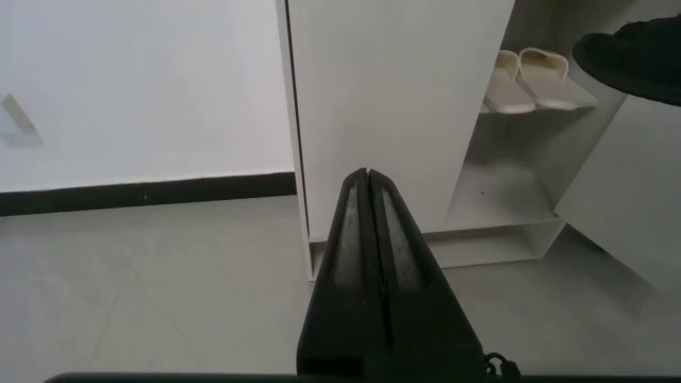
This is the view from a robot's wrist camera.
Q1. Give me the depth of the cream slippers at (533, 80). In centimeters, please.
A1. 50.0 cm

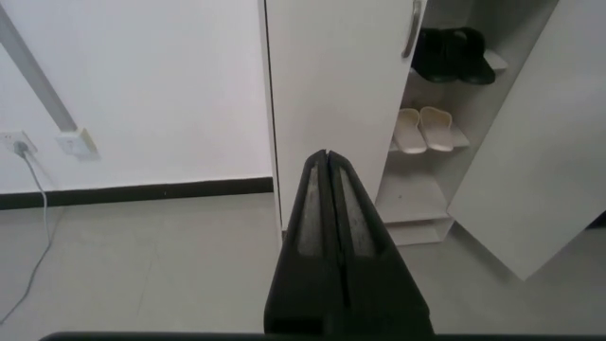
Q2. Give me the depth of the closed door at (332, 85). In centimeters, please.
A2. 47.5 cm

